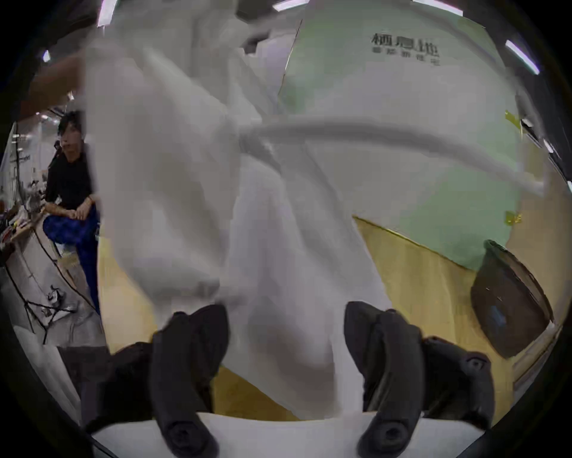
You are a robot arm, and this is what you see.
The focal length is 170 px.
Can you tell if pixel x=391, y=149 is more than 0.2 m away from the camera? yes
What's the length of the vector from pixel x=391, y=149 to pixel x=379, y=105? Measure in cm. 18.2 cm
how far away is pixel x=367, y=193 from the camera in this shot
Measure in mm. 565 mm
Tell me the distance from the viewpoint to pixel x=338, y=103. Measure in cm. 53.7 cm
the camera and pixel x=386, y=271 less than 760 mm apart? yes
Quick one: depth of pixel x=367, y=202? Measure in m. 0.570 m
